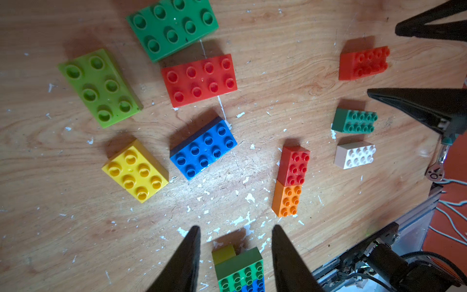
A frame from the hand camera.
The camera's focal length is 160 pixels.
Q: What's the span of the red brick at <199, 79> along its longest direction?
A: 2.5 inches
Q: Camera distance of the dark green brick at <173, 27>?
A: 5.1 inches
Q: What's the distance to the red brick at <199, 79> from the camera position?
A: 5.8 inches
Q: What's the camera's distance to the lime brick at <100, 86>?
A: 4.9 inches
